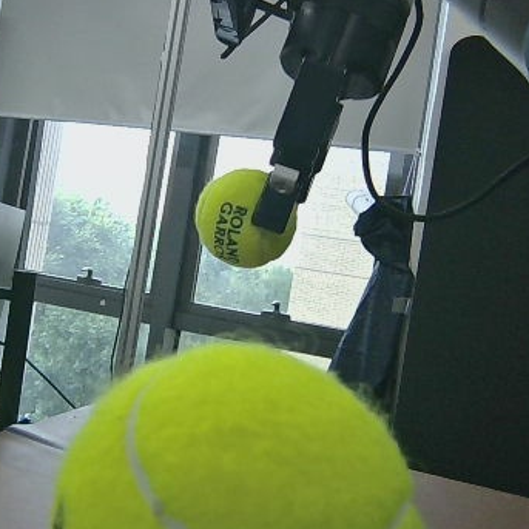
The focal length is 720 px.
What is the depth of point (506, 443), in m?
1.983
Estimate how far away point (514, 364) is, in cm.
200.8
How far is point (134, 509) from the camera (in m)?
0.130
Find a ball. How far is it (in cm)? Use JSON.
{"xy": [230, 480], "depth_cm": 12.7}
